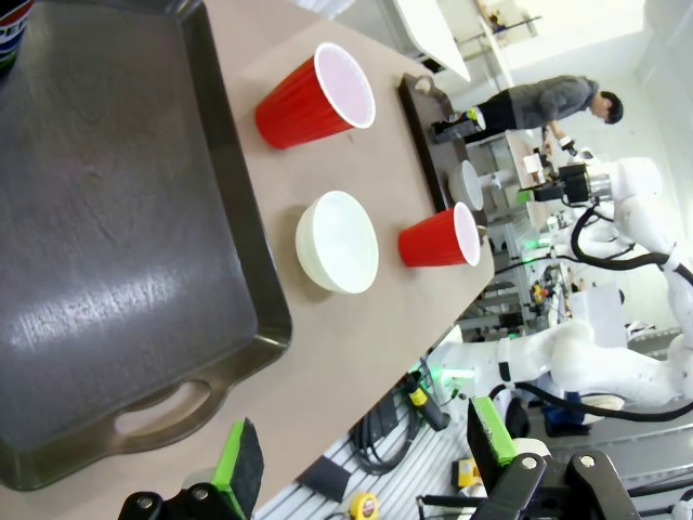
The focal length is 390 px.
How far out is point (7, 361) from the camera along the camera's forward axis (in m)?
0.184

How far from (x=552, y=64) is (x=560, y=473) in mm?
4336

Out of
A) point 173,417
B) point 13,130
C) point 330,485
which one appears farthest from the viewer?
point 330,485

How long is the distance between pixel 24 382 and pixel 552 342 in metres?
0.951

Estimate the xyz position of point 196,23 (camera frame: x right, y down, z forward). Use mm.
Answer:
(-150, -260, 342)

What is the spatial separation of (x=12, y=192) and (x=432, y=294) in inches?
24.54

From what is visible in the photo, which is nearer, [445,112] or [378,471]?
[378,471]

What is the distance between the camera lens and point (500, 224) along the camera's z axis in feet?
7.243

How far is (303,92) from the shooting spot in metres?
0.358

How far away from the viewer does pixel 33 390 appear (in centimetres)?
19.6

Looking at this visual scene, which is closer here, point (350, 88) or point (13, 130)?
point (13, 130)

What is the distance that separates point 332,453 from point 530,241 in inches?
83.78

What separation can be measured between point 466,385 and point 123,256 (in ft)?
2.894

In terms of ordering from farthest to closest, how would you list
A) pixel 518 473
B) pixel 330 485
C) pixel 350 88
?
pixel 330 485 → pixel 350 88 → pixel 518 473

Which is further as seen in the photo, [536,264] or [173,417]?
[536,264]

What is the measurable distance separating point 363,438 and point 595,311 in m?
2.723

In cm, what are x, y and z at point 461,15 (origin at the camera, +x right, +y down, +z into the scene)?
(129.1, -263.8, 337.2)

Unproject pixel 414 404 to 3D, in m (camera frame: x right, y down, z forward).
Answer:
(0.173, 0.310, 0.848)

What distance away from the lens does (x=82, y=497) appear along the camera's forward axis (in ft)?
0.658

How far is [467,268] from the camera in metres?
0.840

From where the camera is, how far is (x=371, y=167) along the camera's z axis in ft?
1.950

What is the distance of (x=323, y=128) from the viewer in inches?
14.83

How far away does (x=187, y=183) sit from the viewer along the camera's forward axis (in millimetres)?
336
